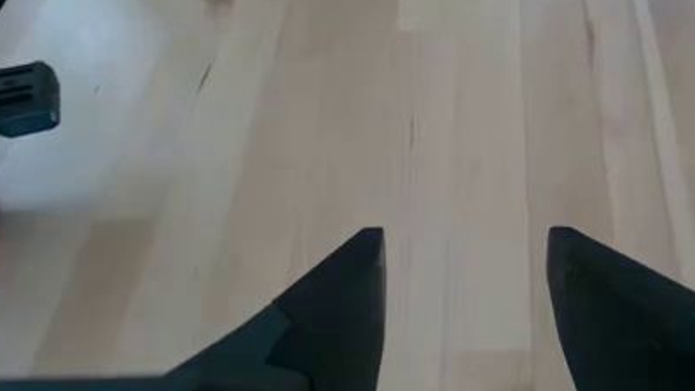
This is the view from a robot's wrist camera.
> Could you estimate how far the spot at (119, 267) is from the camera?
15 inches
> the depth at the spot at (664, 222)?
12 inches
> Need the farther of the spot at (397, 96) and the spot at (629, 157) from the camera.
The spot at (397, 96)
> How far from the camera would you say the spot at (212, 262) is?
14 inches
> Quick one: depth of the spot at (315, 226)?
14 inches
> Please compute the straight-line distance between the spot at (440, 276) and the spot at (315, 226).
3 inches
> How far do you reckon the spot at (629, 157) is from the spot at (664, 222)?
2 inches
